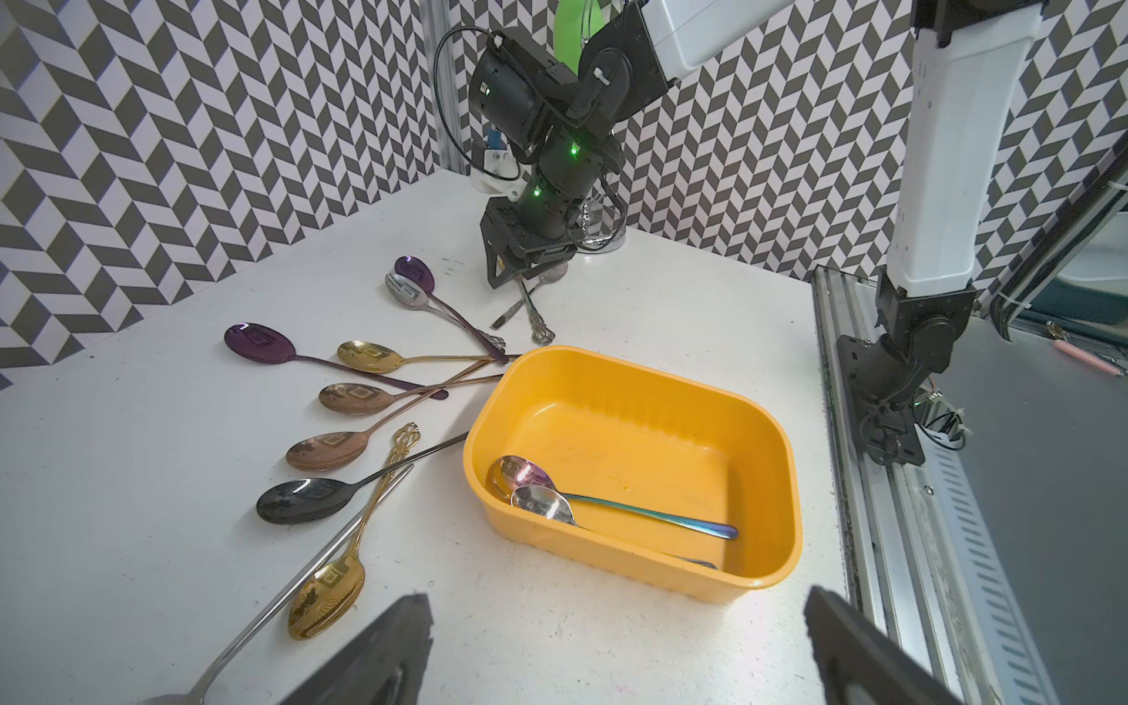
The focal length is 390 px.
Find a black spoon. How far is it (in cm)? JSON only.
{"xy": [299, 500], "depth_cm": 28.1}
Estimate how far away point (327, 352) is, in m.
0.41
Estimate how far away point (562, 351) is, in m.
0.36
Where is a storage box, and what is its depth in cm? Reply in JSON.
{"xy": [636, 436], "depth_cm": 38.2}
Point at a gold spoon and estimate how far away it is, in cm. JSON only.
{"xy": [326, 596], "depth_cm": 24.7}
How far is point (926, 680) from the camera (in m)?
0.07
